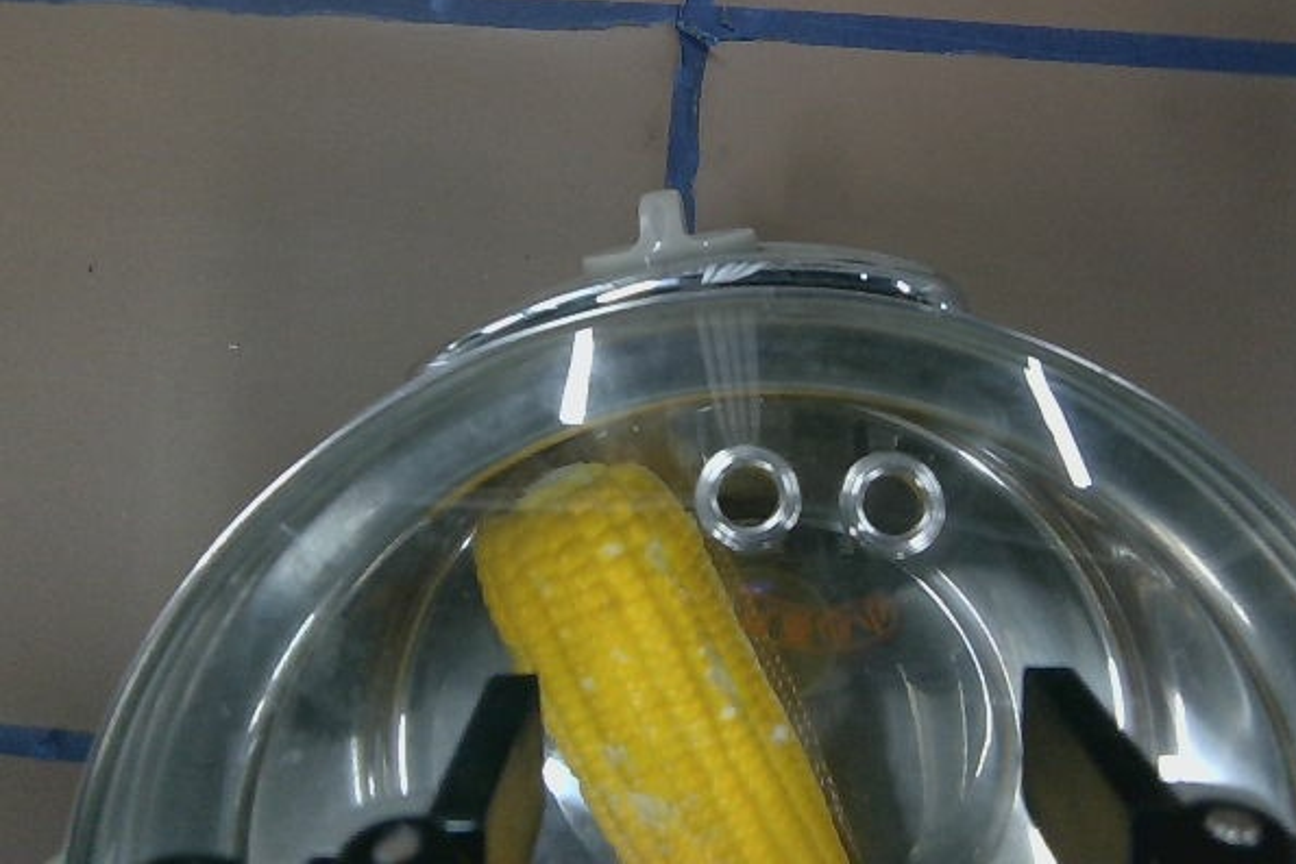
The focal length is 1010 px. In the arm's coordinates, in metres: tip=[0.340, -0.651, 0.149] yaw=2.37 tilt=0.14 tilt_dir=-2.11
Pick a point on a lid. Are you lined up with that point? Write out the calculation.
Lid: pixel (942, 510)
Going straight down, the gripper lands at: (760, 544)
Offset right in the image ≈ 0.045 m
Offset up in the image ≈ 0.017 m
Image right, in the arm's axes = (cos(yaw), sin(yaw)) = (cos(2.37), sin(2.37)) = (-0.717, 0.697)
Image up, in the arm's axes = (-sin(yaw), cos(yaw)) = (-0.697, -0.717)
Move = offset right × image right + offset up × image up = 0.045 × (-0.717, 0.697) + 0.017 × (-0.697, -0.717) = (-0.044, 0.019) m
Goal = tip + move = (0.340, -0.651) + (-0.044, 0.019) = (0.296, -0.632) m
Distance to move = √((-0.044)² + 0.019²) = 0.048 m
Lined up (within 0.02 m)? 0.048 ≥ 0.02, so no
